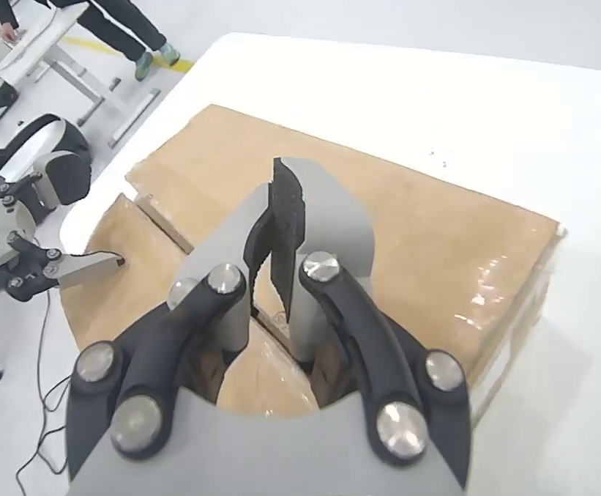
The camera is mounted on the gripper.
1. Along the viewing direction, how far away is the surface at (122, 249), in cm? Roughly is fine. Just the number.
29
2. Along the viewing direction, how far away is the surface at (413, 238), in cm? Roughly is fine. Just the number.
18
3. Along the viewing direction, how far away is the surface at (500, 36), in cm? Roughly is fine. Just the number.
111
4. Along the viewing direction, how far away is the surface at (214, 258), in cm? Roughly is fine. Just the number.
9
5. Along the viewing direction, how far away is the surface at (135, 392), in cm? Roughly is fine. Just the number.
6
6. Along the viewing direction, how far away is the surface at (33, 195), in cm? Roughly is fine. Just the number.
30
